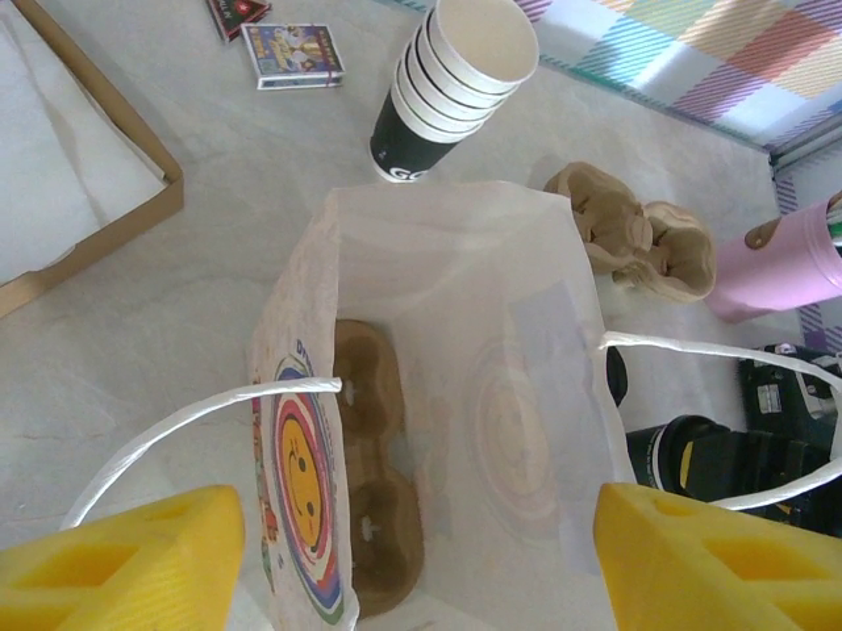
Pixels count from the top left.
When the paper bag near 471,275 and the brown cup carrier near 387,539 are compared by distance to the fingertips, the closer is the paper bag.
